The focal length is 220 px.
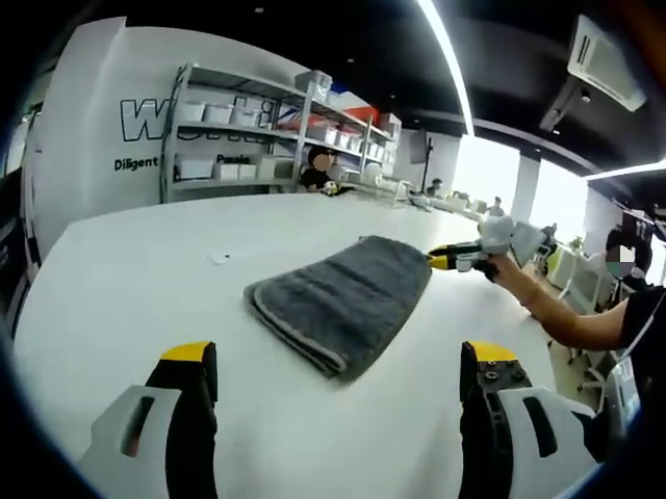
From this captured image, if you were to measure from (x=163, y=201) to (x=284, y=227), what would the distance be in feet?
7.057

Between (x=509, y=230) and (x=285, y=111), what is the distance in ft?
10.744

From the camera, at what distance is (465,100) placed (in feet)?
8.466

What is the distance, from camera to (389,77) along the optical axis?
3103 millimetres

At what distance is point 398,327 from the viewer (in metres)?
0.266

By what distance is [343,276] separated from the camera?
347 mm

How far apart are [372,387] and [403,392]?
0.105 feet

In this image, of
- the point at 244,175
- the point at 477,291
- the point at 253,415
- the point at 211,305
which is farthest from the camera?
the point at 244,175

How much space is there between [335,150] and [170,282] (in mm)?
3488

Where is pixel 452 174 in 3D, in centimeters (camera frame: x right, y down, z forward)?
(327.4, -211.3, 541.9)

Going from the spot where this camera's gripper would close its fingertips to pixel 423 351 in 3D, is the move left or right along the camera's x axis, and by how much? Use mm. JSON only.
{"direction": "right", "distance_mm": 107}

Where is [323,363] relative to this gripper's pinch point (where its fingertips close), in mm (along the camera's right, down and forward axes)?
(-11, 60, 67)

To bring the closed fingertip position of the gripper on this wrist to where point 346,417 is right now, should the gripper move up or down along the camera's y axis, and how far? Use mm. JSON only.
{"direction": "down", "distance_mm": 92}

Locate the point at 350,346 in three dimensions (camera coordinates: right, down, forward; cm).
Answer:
(1.4, 10.4, 21.7)

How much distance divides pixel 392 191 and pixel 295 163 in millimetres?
1626

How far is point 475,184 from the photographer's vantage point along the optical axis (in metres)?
5.095

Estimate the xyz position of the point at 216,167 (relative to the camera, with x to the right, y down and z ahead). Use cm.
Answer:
(-130.7, -87.6, 203.2)

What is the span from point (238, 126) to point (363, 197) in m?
1.461

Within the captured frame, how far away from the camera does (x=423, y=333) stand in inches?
10.47

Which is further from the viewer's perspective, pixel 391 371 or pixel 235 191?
pixel 235 191

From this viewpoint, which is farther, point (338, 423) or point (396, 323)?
point (396, 323)

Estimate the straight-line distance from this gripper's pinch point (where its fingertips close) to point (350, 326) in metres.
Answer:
0.123

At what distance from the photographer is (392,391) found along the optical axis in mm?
176

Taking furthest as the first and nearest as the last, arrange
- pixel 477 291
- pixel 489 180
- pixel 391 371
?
pixel 489 180
pixel 477 291
pixel 391 371

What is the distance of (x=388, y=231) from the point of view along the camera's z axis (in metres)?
0.749

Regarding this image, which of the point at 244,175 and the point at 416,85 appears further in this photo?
the point at 416,85

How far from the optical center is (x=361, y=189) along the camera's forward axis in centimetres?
147.9
